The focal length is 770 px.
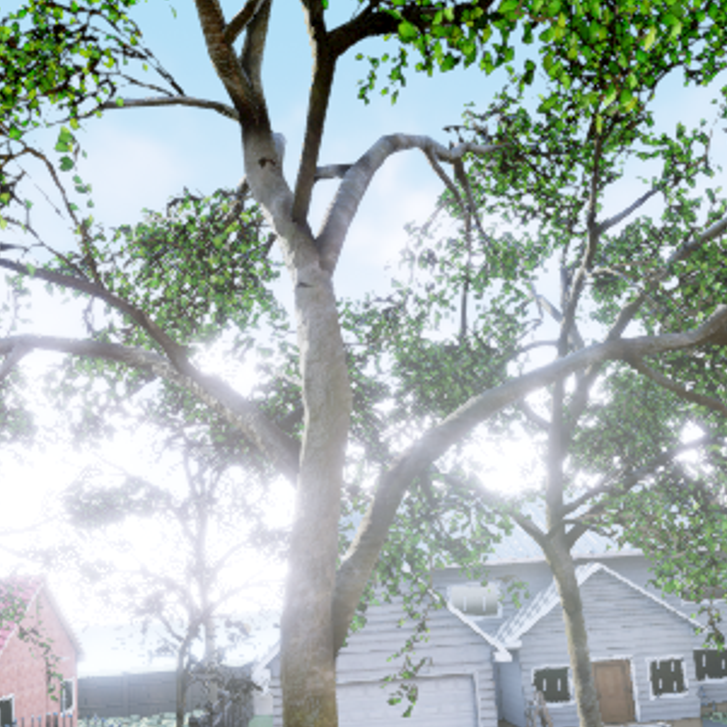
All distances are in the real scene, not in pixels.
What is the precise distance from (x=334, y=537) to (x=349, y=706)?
15.3m

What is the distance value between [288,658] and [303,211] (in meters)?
4.03

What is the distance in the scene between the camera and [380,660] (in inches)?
781

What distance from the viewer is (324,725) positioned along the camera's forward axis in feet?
18.7

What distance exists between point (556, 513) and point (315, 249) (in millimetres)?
11359

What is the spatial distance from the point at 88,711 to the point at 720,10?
3949 cm

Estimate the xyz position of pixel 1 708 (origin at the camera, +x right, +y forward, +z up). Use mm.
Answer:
(-11762, 23145, -11216)

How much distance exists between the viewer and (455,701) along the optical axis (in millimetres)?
19771

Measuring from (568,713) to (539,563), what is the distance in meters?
6.02

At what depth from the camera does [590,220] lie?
14339 mm

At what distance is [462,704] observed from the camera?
19.8 metres

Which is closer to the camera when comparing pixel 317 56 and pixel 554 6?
pixel 554 6

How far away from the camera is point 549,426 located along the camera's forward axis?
1755cm

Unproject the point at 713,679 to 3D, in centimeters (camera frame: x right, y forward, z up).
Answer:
(1334, 2809, -1214)

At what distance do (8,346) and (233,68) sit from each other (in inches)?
159

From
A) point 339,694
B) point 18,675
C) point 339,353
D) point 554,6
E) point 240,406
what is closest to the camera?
point 554,6

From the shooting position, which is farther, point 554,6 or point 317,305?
point 317,305

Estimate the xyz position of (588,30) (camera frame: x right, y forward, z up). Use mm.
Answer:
(1490, 5691, 2143)

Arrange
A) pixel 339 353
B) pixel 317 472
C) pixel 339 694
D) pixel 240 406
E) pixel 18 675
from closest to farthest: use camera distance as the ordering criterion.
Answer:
pixel 317 472
pixel 339 353
pixel 240 406
pixel 339 694
pixel 18 675

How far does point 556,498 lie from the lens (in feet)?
55.4

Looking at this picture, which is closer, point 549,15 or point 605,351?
point 549,15

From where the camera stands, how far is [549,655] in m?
25.0

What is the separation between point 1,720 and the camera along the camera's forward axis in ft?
75.5
